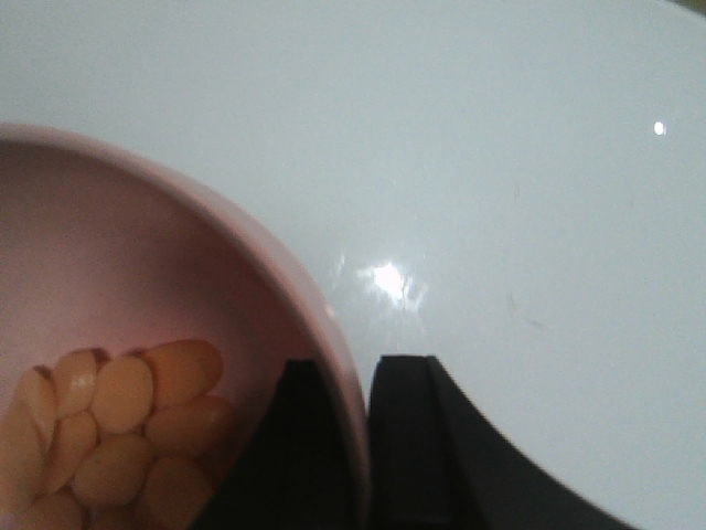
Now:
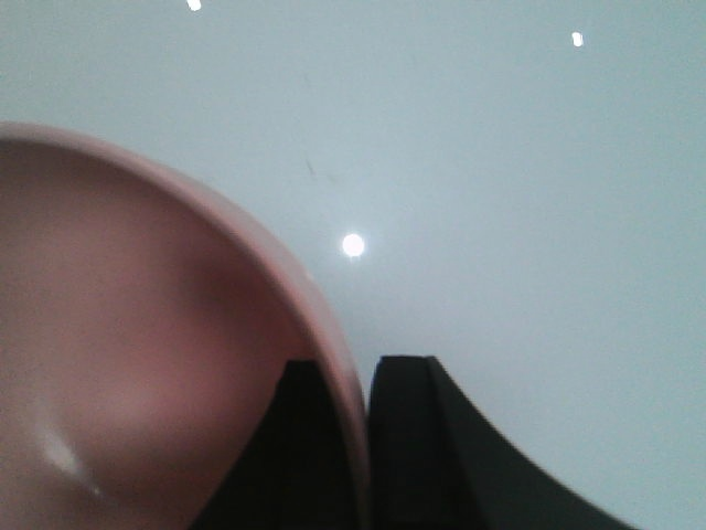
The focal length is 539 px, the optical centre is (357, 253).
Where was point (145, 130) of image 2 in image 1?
[356, 218]
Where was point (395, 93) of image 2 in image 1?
[619, 265]
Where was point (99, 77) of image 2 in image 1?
[319, 143]
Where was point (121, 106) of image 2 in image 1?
[337, 183]
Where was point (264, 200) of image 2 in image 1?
[468, 342]
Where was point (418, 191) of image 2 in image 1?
[633, 391]
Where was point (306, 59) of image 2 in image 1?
[529, 193]
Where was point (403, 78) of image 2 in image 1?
[629, 252]
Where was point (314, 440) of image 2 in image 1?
on the gripper
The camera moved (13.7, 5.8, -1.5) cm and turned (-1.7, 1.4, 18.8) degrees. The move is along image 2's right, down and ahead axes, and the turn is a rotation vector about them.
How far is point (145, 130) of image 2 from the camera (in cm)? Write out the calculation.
In image 1: (356, 218)
Lens distortion: small
With the camera's turn undone = (356, 218) rotated by (1.7, -1.4, -18.8) degrees = (329, 207)
Parallax in x = 329 − 145 = 184 px
Pixels from centre = 329 − 357 = -28 px
Depth = (focal length × move right − pixels from centre × move ahead) / parallax = (539 × 13.7 − (-28) × (-1.5)) / 184 = (7384.3 − 42) / 184 = 7342.3 / 184 = 39.9 cm
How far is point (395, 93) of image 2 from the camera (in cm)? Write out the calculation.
In image 1: (619, 265)
Lens distortion: small
With the camera's turn undone = (619, 265) rotated by (1.7, -1.4, -18.8) degrees = (591, 167)
Parallax in x = 591 − 395 = 196 px
Pixels from centre = 591 − 357 = 234 px
Depth = (focal length × move right − pixels from centre × move ahead) / parallax = (539 × 13.7 − 234 × (-1.5)) / 196 = (7384.3 − (-351)) / 196 = 7735.3 / 196 = 39.5 cm
